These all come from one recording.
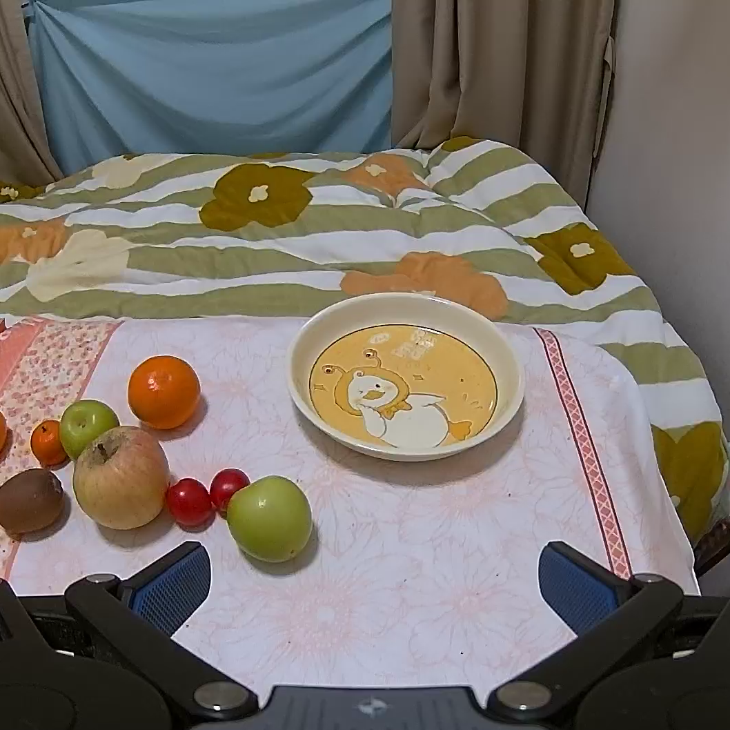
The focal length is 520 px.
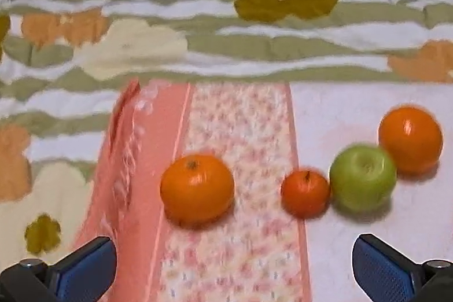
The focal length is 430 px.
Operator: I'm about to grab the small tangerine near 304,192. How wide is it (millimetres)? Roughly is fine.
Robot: 40 mm
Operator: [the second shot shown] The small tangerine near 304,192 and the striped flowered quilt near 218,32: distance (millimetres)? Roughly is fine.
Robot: 719 mm
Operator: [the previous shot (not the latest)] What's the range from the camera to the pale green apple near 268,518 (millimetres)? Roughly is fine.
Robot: 316 mm
